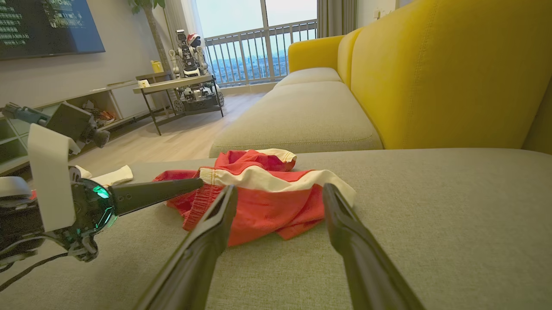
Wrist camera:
Along the camera's viewing axis, the garment located at (267, 207) is 23 centimetres out.
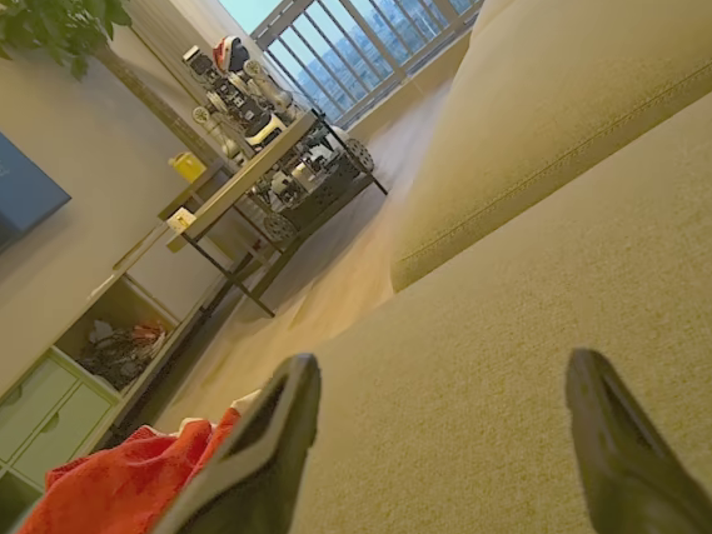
Along the camera's viewing axis, pixel (529, 119) is 71 centimetres out.
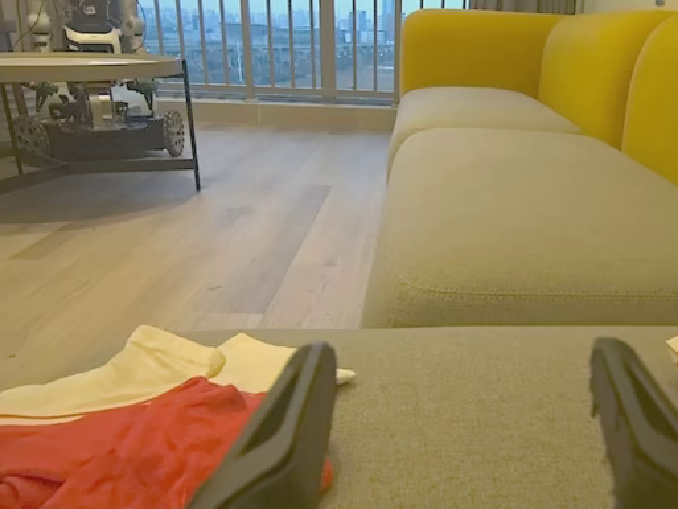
Along the camera's viewing axis, pixel (350, 159) is 308 centimetres out.
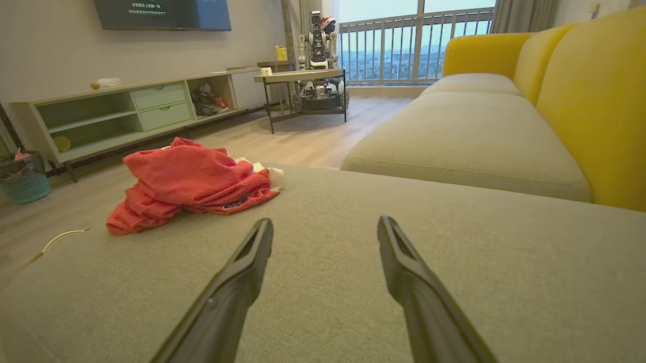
Along the camera's viewing axis, the dark jumble located at (208, 103) is 256 centimetres out.
